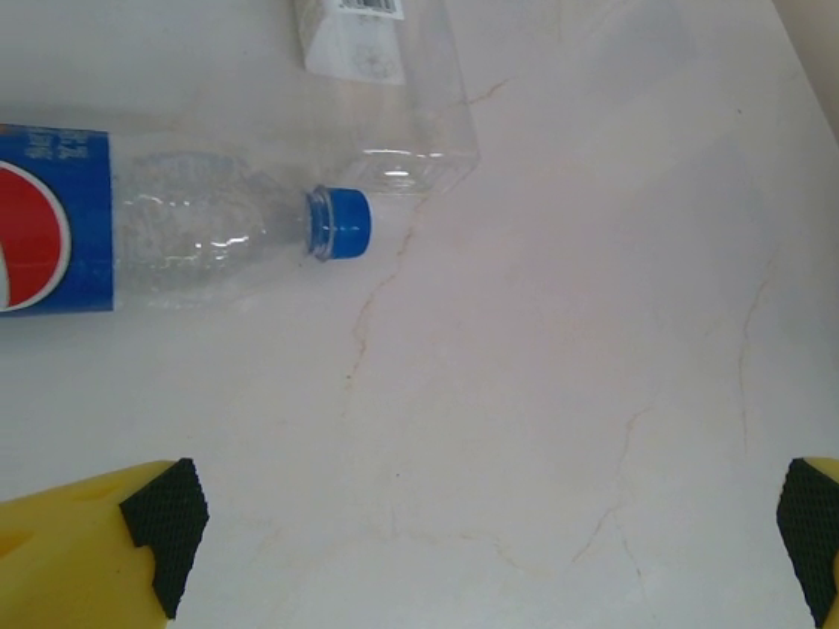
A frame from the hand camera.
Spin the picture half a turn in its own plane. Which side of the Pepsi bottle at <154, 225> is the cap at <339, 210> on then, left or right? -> Left
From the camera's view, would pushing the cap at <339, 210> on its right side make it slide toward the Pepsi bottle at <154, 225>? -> Yes
